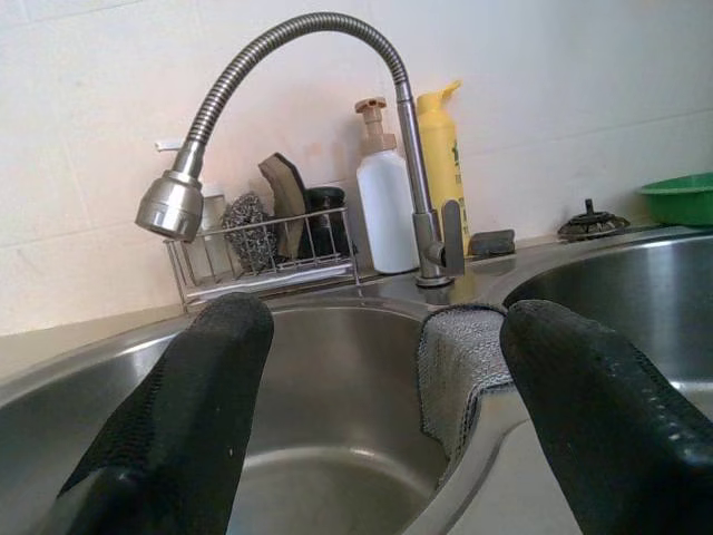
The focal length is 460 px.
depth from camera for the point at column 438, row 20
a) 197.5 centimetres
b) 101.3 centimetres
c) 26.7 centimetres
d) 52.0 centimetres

d) 52.0 centimetres

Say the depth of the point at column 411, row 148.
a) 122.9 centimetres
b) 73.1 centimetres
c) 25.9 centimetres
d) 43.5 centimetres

d) 43.5 centimetres

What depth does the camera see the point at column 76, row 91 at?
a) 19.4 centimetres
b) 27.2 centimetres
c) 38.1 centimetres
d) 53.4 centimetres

d) 53.4 centimetres

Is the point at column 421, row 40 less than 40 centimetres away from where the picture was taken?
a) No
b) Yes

a) No

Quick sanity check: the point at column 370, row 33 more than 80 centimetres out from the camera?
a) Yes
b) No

b) No

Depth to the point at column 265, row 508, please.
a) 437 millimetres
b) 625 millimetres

a) 437 millimetres

